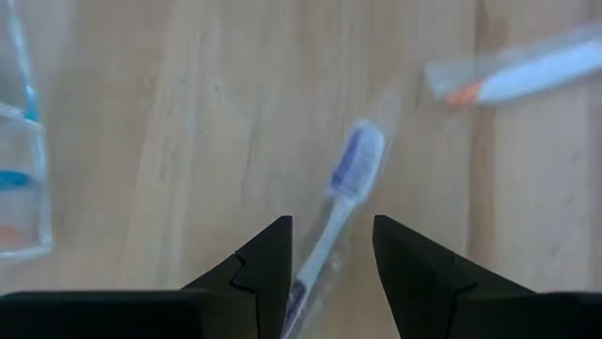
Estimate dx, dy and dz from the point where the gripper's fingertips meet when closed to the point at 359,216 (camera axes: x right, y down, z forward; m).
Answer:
(0.014, 0.000, 0.021)

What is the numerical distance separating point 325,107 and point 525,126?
0.09m

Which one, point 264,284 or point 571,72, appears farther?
point 571,72

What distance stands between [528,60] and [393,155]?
7.9cm

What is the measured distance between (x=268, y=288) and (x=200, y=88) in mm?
107

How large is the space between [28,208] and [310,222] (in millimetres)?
126

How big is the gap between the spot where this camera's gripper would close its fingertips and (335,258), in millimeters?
25

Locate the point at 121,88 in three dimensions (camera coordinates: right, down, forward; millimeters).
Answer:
(-86, -39, 143)

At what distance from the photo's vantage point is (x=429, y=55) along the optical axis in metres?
0.14

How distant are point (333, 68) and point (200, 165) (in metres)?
0.07

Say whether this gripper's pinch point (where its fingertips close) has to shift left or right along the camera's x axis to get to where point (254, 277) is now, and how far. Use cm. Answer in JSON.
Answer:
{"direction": "left", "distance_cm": 2.0}

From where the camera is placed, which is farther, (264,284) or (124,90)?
(124,90)

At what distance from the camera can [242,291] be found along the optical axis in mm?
57

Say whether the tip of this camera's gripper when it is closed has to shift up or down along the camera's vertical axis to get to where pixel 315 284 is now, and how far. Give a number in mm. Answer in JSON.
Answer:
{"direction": "down", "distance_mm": 28}

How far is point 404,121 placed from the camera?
0.451ft

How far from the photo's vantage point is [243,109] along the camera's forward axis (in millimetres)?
140

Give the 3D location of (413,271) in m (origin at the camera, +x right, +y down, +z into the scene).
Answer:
(0.027, 0.025, 0.075)

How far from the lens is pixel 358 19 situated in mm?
146

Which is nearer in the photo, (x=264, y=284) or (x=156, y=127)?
(x=264, y=284)

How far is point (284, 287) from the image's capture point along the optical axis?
87 mm

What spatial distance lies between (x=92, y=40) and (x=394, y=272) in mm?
170

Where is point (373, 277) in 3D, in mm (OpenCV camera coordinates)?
(29, 44, 127)

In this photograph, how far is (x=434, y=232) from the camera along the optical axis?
0.13m

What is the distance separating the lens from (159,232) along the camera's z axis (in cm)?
13.2

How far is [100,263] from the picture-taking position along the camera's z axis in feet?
0.43
